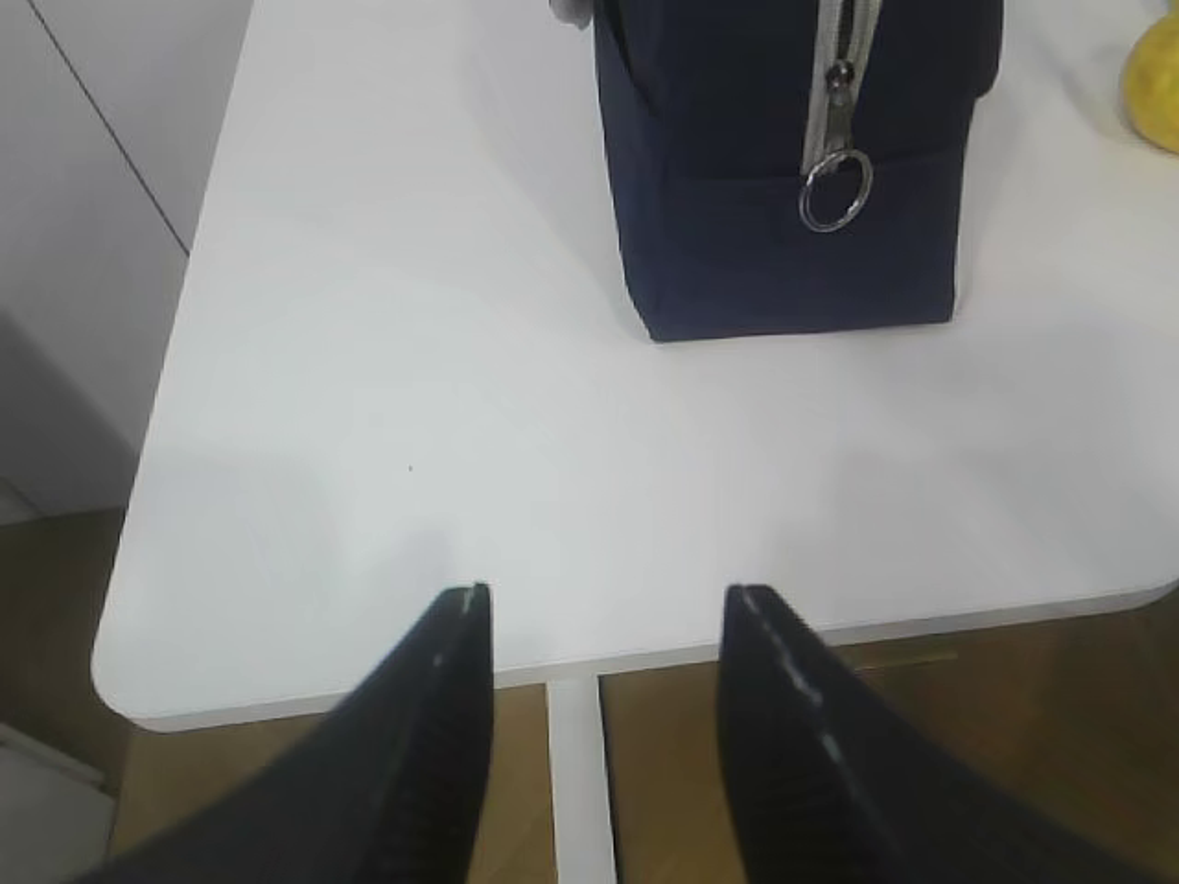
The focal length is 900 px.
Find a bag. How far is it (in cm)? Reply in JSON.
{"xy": [787, 133], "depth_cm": 34.7}
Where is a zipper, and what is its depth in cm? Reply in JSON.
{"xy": [844, 28], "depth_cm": 32.0}
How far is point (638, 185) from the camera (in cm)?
39.1
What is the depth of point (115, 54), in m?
0.647
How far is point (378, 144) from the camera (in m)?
0.534
